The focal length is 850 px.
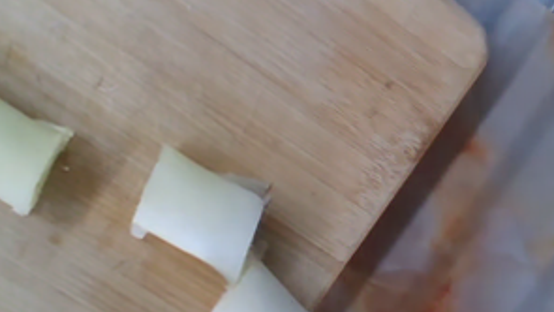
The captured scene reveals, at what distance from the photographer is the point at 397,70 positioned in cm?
29.0

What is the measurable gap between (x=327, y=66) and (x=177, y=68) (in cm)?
5.0

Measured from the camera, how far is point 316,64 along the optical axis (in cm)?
29.0

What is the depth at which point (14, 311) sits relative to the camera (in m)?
0.303

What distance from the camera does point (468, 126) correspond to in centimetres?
31.0

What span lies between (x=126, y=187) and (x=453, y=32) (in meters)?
0.123

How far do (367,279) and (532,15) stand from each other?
0.381ft

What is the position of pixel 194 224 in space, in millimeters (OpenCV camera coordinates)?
(-26, 22, 278)

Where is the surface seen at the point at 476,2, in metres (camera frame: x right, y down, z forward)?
(0.072, -0.056, 0.305)

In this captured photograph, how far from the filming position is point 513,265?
0.316 m

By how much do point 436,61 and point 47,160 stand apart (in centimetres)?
13.0

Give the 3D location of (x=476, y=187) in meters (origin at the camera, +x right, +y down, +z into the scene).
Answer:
(0.075, 0.012, 0.313)

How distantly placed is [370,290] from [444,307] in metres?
0.029

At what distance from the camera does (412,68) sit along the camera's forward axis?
0.289 metres

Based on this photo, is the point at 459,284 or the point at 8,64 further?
the point at 459,284

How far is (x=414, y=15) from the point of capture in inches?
11.29

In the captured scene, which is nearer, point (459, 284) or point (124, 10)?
point (124, 10)

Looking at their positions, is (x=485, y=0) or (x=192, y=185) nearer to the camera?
(x=192, y=185)

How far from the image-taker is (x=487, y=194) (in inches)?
12.32

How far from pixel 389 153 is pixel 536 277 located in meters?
0.080

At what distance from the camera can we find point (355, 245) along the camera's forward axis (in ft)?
0.979
